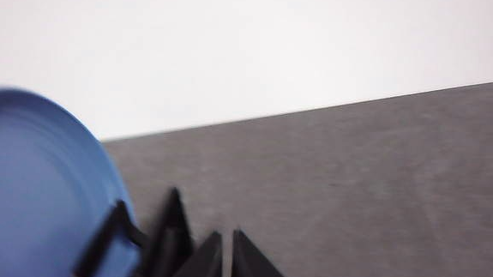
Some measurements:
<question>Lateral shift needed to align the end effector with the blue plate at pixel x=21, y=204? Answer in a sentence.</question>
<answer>The TCP must translate sideways to align with the blue plate at pixel x=21, y=204, by 16.2 cm left.</answer>
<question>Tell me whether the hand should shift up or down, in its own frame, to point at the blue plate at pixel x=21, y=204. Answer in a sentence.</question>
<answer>For pointing at the blue plate at pixel x=21, y=204, the required vertical shift in the tool frame is down.</answer>
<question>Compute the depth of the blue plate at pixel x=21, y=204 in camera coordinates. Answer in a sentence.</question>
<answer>The distance from the camera to the blue plate at pixel x=21, y=204 is 30.9 cm.</answer>
